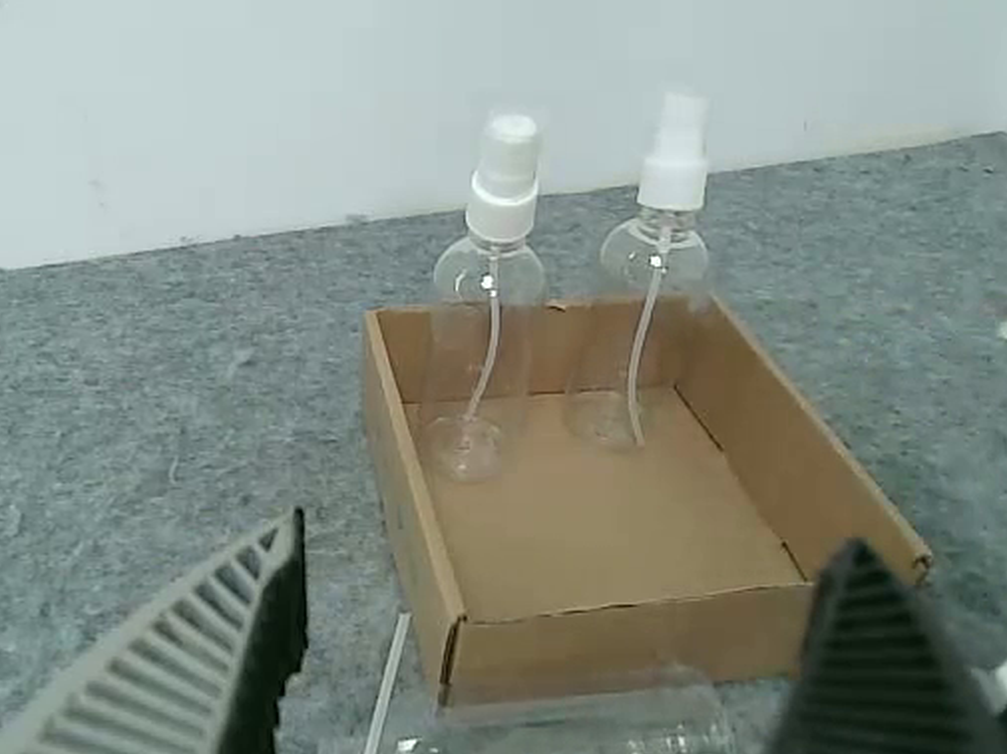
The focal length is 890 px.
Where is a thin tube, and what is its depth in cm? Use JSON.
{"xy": [402, 617], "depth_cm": 33.1}
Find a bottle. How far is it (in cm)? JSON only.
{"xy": [488, 279], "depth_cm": 34.2}
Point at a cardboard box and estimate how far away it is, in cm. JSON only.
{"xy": [572, 571], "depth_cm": 36.0}
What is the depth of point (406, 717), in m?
0.296
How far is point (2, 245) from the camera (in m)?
0.518
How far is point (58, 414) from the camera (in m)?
0.415
